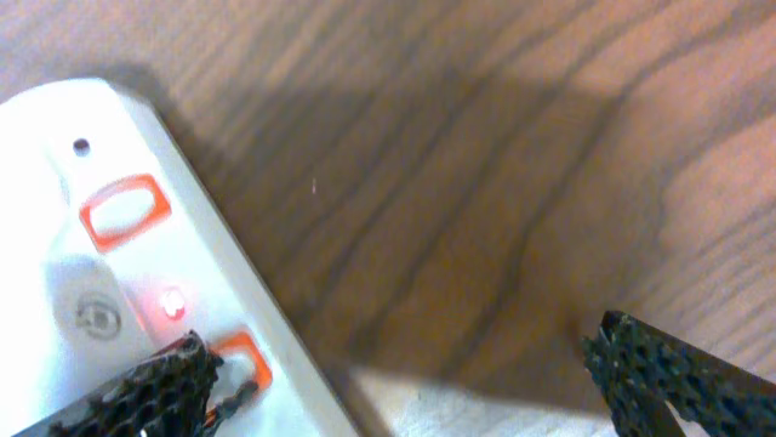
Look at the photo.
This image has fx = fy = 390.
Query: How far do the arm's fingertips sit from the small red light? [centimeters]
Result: 5.8
